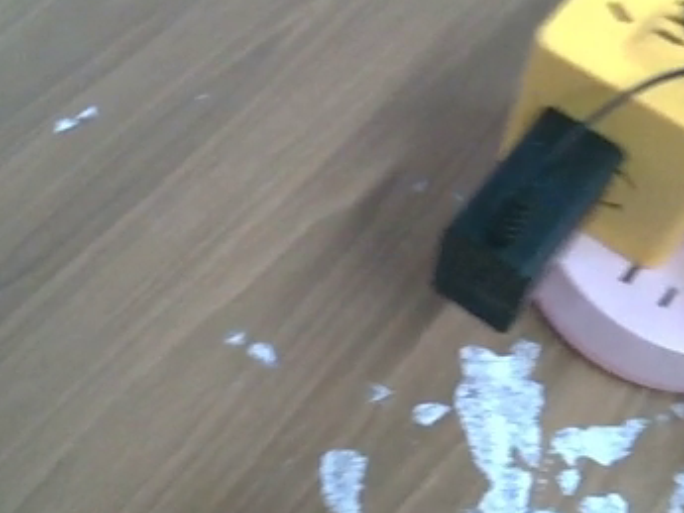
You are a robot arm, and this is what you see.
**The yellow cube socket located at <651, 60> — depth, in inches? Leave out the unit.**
7.6

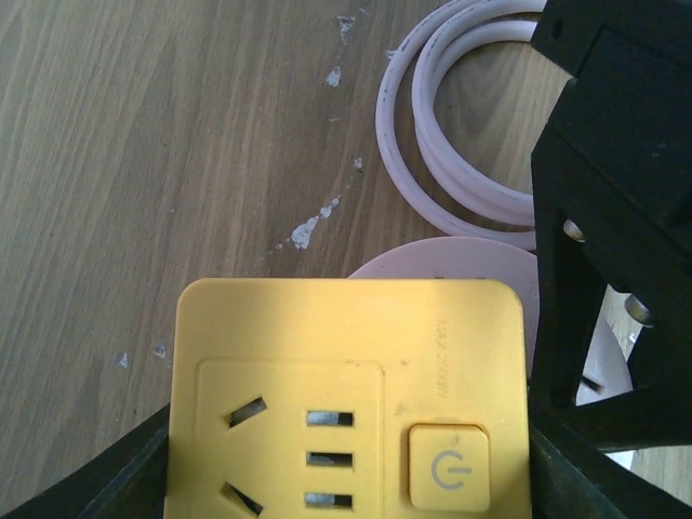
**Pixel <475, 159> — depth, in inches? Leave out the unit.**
6.5

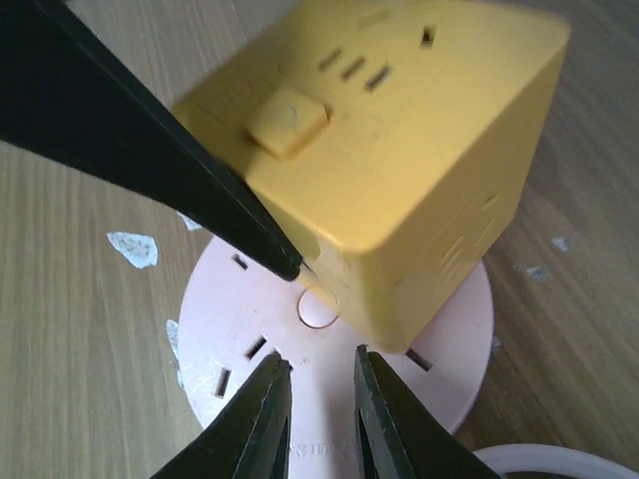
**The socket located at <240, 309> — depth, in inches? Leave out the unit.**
5.0

